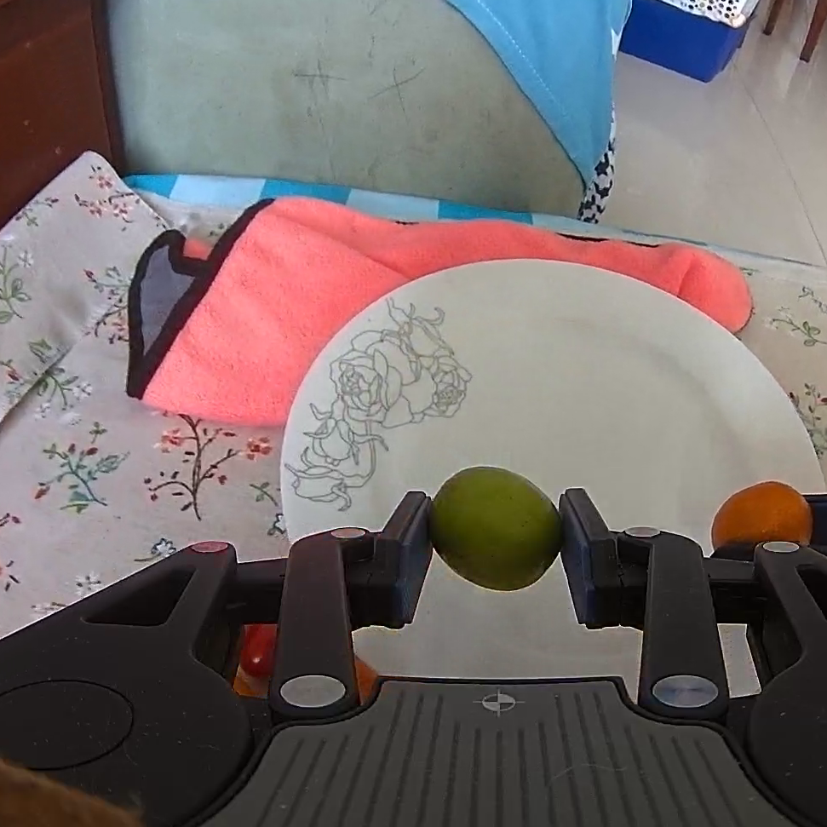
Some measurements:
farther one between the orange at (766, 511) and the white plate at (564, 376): The white plate.
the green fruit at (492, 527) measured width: 3.1 cm.
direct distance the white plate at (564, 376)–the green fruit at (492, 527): 13.2 cm.
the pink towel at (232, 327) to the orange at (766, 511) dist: 20.5 cm.
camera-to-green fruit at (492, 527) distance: 13.6 cm.
